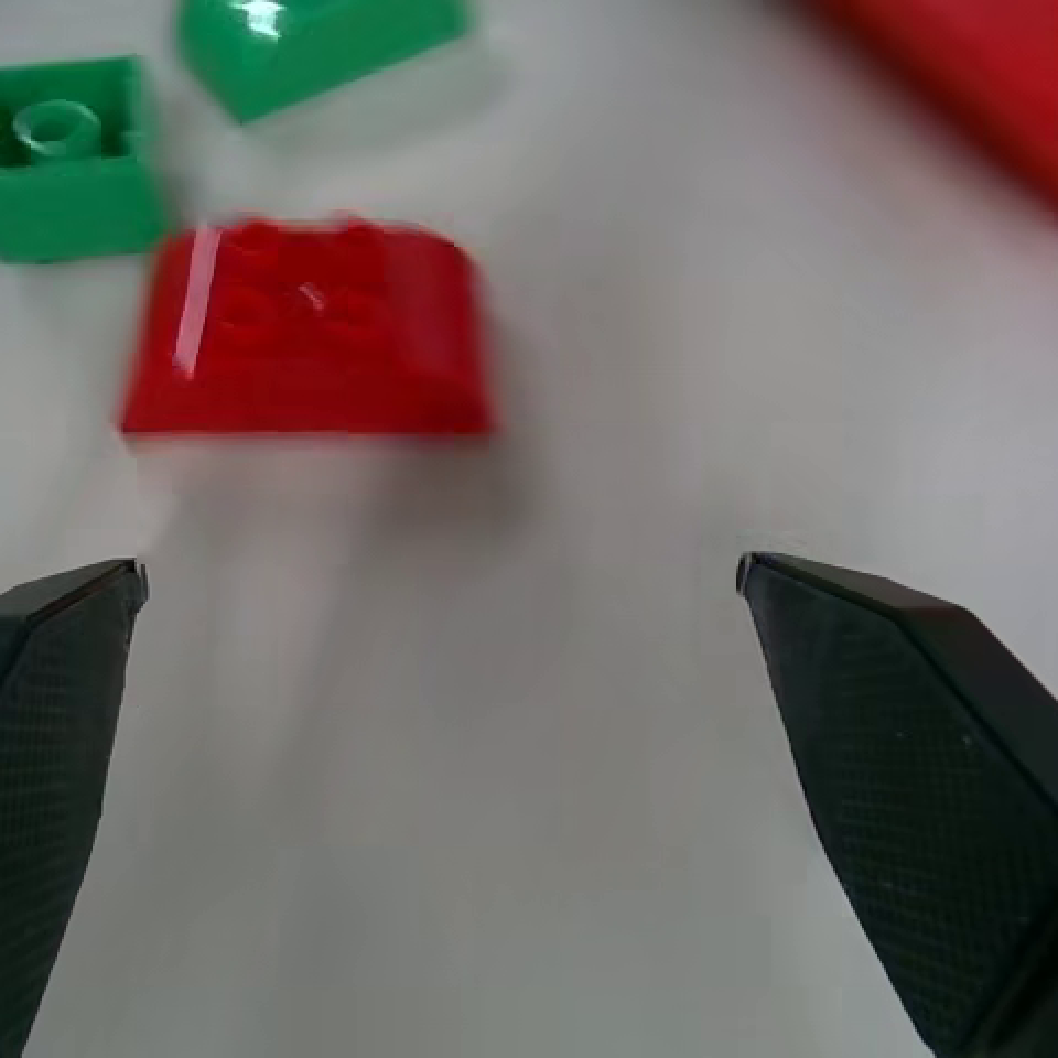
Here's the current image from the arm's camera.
Question: Width of the red brick at (309, 327) please.
Answer: Around 3.4 cm.

Question: How much length does the red brick at (309, 327) have?
Answer: Around 5.6 cm.

Question: The red brick at (309, 327) is how far from the camera?
Answer: Around 13.6 cm.

